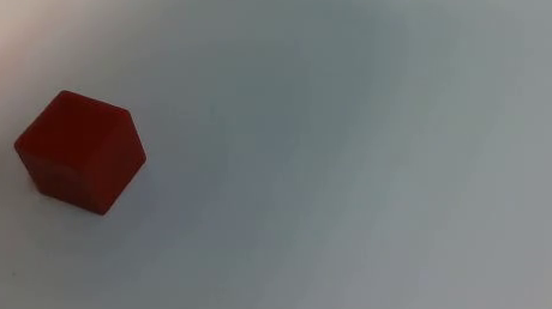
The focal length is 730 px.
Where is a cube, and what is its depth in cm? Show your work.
Pixel: (82, 150)
Edges: (39, 118), (127, 184)
Apparent span = sqrt((127 - 39)^2 + (184 - 118)^2) = 110 px
Real span: about 6.7 cm
Distance from the camera = focal length * real span / apparent span = 730 * 6.7 / 110 = 44.5 cm
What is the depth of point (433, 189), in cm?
46.6
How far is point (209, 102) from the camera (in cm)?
52.4
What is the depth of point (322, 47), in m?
0.559
